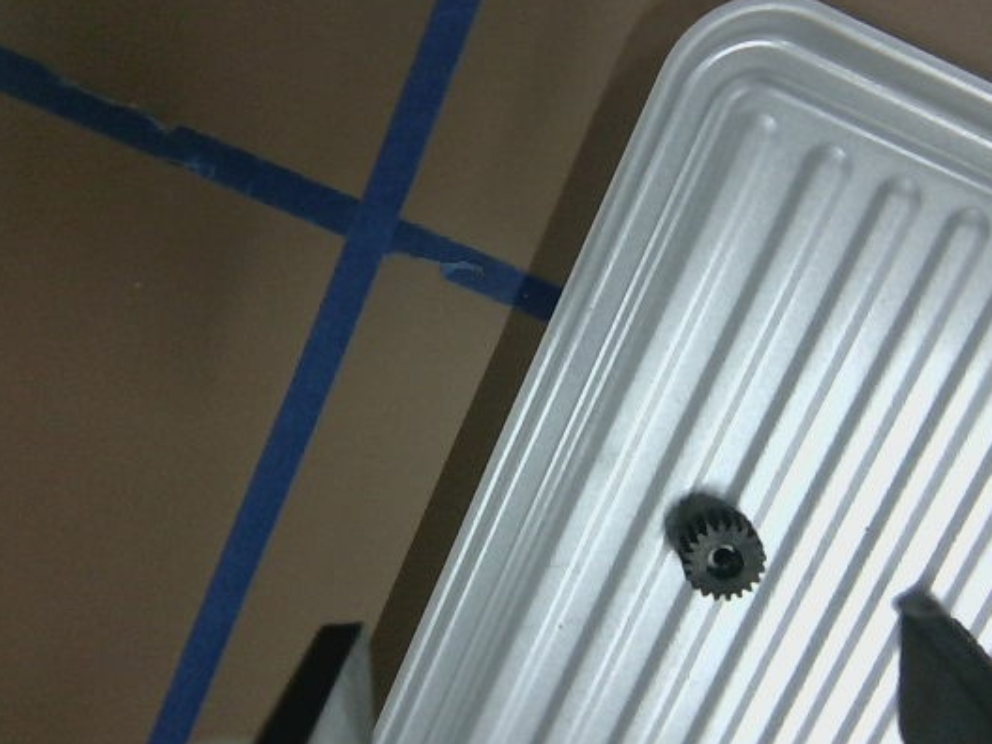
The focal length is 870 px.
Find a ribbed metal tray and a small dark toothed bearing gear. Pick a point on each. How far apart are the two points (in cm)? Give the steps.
Ribbed metal tray: at (857, 310), depth ~ 22.4 cm
Small dark toothed bearing gear: at (720, 549), depth ~ 22.9 cm
Difference across the image ~ 7.1 cm
Depth difference = 22.9 - 22.4 = 0.5 cm
Total distance = sqrt(difference across the image**2 + depth difference**2) = sqrt(7.1**2 + 0.5**2) = 7.1 cm
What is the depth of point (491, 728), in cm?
24.1
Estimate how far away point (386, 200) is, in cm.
21.6
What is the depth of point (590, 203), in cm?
21.8
